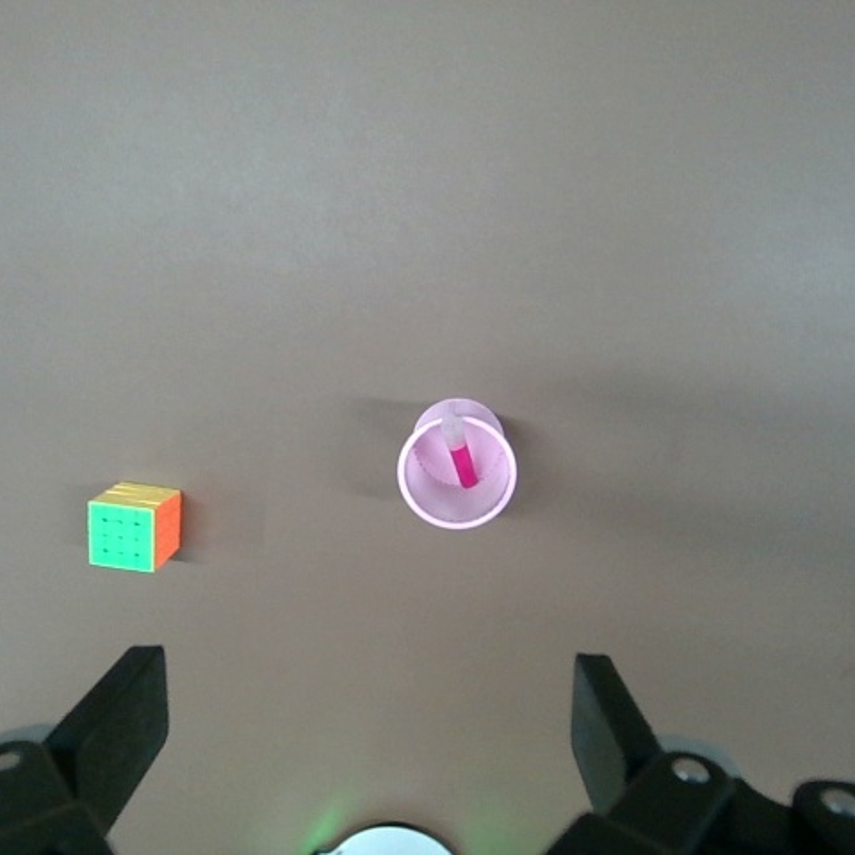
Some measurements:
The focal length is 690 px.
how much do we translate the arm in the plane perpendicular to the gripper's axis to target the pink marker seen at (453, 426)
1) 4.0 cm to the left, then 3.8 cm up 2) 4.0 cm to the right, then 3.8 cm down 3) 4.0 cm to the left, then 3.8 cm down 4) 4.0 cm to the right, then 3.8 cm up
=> 4
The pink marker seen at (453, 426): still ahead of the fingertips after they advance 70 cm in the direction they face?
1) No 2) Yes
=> 1
